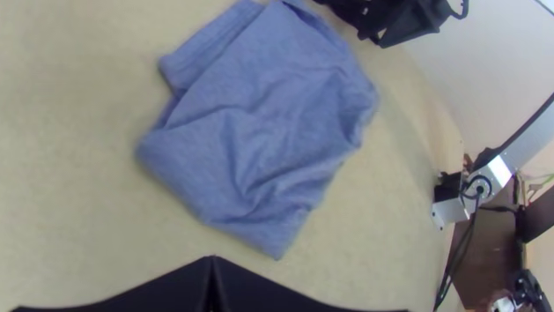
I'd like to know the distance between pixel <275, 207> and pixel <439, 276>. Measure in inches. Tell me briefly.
Estimated: 15.4 inches.
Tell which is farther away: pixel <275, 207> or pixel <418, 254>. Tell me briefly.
Pixel <418, 254>, by depth.
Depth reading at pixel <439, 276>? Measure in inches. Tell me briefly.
Looks like 17.9 inches.
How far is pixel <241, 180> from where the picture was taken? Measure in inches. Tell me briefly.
9.9 inches or so.
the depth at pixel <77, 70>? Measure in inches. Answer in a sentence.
The camera is 8.8 inches from pixel <77, 70>.
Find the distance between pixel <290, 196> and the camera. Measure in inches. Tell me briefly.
Somewhere near 10.2 inches.
